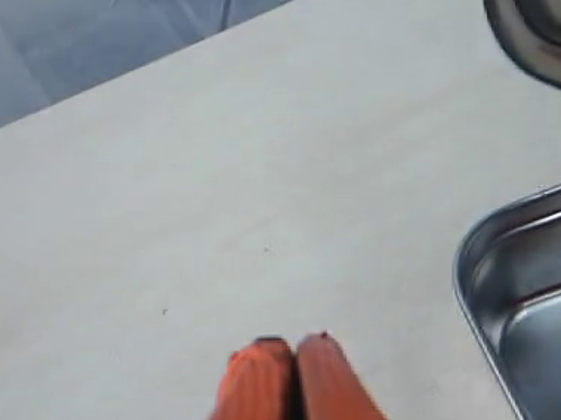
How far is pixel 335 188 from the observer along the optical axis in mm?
437

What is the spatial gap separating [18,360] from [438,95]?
300 millimetres

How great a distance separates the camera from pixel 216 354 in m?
0.383

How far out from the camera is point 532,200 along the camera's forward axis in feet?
1.033

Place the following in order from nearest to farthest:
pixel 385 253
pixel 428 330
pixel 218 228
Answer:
pixel 428 330, pixel 385 253, pixel 218 228

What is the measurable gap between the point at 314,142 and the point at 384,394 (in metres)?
0.182

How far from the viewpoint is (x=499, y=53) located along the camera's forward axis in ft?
1.558

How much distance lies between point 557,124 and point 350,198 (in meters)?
0.126

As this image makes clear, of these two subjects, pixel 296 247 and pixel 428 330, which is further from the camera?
pixel 296 247

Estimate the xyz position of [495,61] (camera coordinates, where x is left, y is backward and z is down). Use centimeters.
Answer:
(-13.9, -47.1, -9.6)

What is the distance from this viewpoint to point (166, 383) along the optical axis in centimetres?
38.1

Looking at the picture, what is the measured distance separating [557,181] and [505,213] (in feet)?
0.321

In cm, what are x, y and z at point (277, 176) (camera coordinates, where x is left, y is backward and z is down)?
(0.2, -45.7, -2.1)

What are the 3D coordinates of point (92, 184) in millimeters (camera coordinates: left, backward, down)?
(129, -502, -18)

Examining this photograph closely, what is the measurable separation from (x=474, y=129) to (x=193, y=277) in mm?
189

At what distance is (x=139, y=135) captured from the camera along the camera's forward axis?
52.3cm

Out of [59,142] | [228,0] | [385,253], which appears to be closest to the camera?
[385,253]

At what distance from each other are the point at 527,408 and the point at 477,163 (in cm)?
15.3

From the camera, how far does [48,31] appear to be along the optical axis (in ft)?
2.060

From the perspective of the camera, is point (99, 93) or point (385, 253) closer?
point (385, 253)

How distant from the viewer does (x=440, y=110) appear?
0.455m

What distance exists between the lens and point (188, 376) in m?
0.380

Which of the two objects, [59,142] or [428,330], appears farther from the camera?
[59,142]
